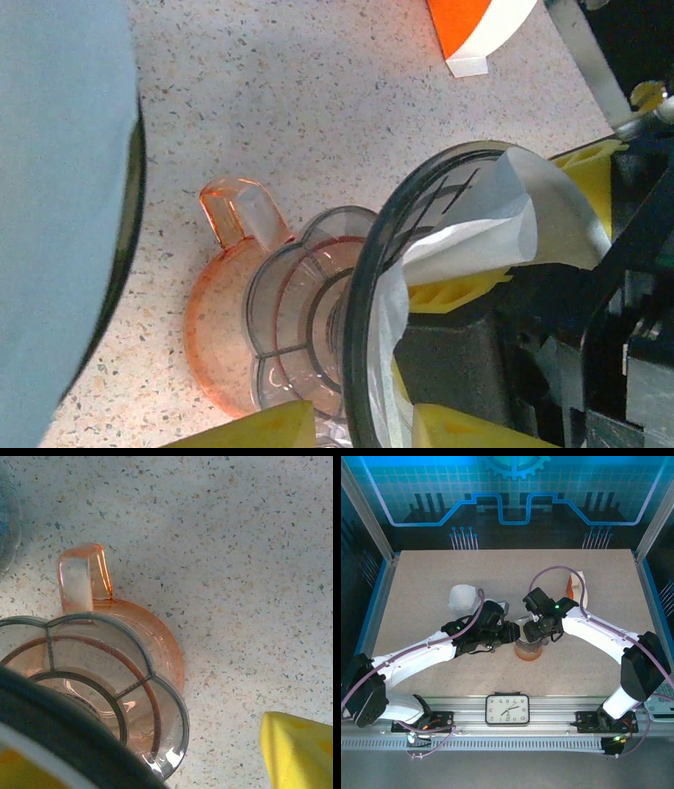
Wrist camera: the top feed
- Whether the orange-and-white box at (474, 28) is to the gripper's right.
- Yes
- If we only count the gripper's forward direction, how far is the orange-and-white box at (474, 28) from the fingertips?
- 297 mm
